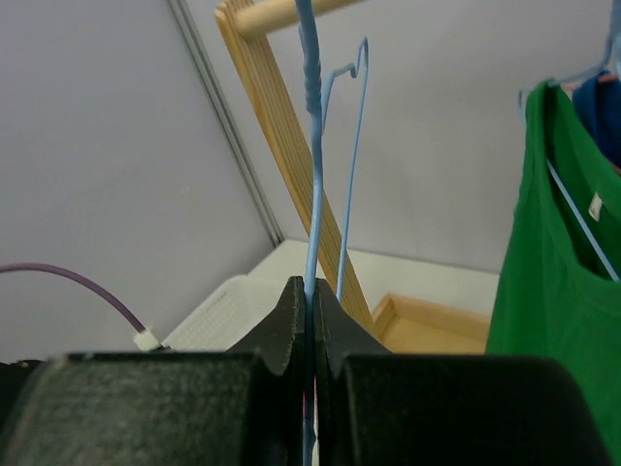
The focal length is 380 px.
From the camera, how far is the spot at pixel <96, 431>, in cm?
3 cm
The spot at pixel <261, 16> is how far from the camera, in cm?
36 cm
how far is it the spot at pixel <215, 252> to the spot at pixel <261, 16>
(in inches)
29 in
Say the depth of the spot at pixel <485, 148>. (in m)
0.63 m
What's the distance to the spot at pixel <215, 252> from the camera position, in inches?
40 in
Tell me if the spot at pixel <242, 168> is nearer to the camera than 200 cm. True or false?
True
